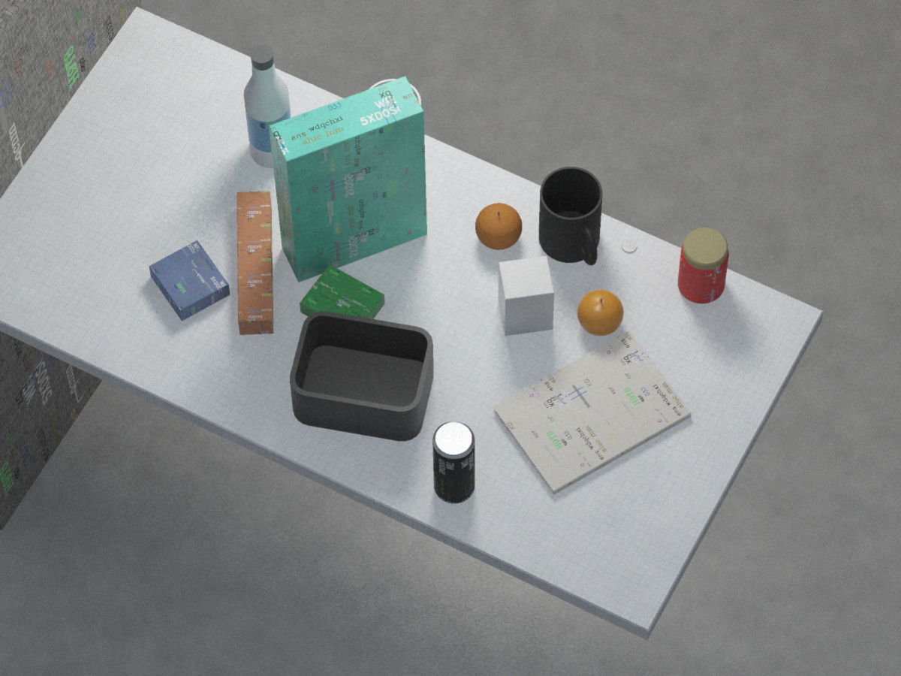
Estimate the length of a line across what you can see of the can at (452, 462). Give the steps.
True span: about 5.2 cm
Edges: (433, 462), (474, 462)
Span in the image = 474 - 433 = 41 px
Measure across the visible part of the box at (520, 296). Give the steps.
True span: about 7.6 cm
Edges: (498, 299), (554, 292)
Span in the image = sqrt((554 - 498)^2 + (299 - 292)^2) = 56 px
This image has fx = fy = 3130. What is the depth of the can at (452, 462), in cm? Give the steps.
Depth = focal length * true span / span in the image = 3130 * 5.2 / 41 = 397.0 cm
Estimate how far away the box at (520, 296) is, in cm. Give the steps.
Depth = focal length * true span / span in the image = 3130 * 7.6 / 56 = 424.8 cm
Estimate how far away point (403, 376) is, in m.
4.108
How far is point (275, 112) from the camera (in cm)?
415.8
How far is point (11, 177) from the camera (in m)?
4.257
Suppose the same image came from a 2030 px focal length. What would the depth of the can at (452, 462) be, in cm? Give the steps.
Depth = focal length * true span / span in the image = 2030 * 5.2 / 41 = 257.5 cm
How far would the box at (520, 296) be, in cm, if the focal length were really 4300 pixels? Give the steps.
Depth = focal length * true span / span in the image = 4300 * 7.6 / 56 = 583.6 cm
